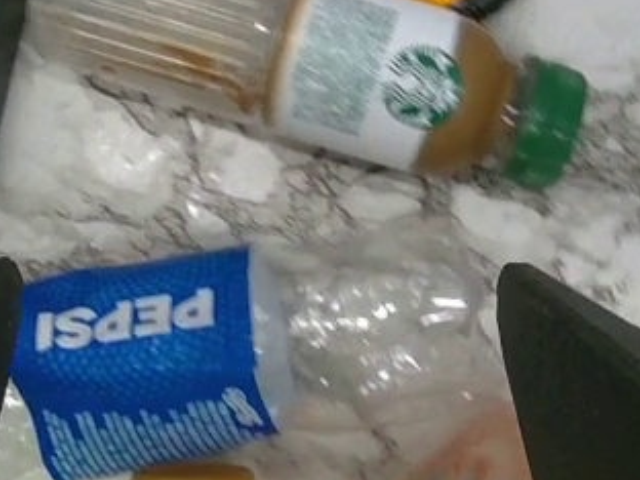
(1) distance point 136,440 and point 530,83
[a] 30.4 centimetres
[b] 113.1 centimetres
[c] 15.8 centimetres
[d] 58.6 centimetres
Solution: c
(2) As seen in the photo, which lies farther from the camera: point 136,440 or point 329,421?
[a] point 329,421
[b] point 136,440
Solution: a
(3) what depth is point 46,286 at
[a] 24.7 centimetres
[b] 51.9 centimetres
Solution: a
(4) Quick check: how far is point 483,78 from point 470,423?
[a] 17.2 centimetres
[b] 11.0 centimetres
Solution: b
